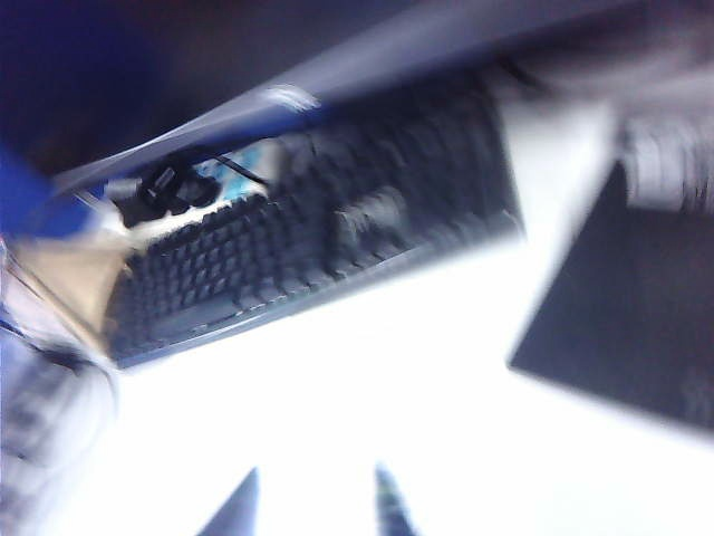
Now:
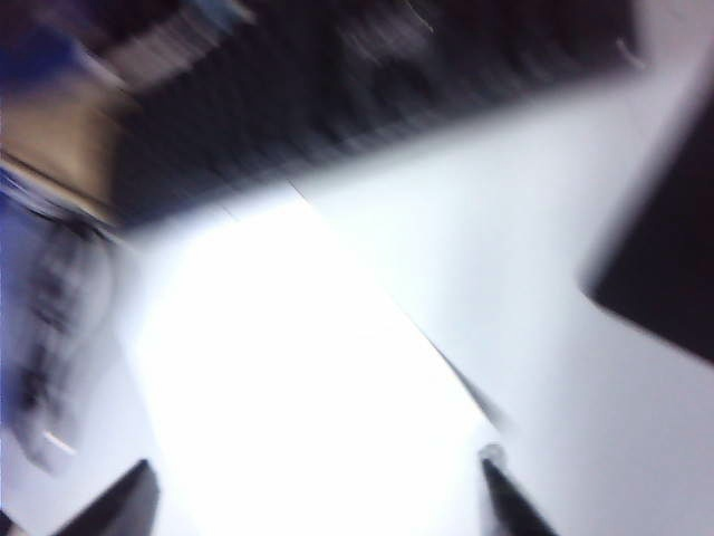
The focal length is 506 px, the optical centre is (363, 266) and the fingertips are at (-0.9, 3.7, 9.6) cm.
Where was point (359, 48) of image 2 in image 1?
[354, 221]
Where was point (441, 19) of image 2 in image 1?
[408, 204]
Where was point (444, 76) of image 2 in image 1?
[411, 236]
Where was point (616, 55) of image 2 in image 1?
[504, 219]
